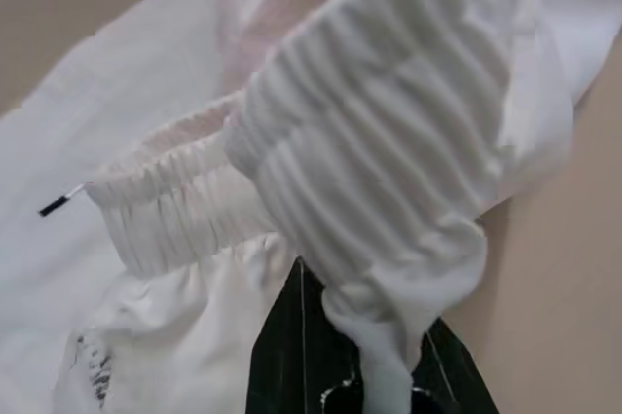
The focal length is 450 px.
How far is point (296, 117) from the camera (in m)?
0.061
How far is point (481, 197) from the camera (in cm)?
6.2
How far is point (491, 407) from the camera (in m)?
0.061
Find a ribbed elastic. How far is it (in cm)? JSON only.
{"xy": [175, 205], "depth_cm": 11.4}
